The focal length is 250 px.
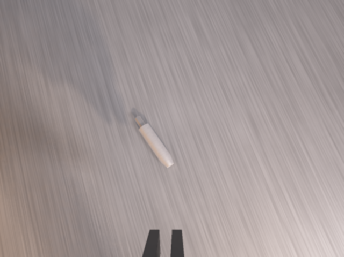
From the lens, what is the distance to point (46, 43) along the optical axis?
0.837 feet

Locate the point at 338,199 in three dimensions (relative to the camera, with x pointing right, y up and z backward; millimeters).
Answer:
(131, -56, -198)

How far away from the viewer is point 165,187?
21.4cm

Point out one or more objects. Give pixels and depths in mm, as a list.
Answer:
- plug [154, 143]: 212 mm

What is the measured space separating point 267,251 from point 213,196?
0.058m

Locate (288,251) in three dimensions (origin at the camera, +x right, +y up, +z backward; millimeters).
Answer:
(90, -95, -194)

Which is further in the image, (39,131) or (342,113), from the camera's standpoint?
(39,131)

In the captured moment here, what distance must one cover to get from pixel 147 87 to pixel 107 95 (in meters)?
0.039

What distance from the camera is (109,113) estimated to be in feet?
0.763

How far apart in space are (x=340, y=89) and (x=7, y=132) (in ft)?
0.994

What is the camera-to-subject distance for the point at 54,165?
22.8 centimetres

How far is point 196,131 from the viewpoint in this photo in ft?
0.725

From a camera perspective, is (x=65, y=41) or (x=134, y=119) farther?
(x=65, y=41)

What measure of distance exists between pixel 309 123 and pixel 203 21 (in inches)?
5.29

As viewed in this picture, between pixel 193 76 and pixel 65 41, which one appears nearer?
pixel 193 76

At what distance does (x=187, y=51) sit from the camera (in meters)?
0.237

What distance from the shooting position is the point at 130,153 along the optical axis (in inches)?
8.78

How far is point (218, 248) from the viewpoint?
20.0cm
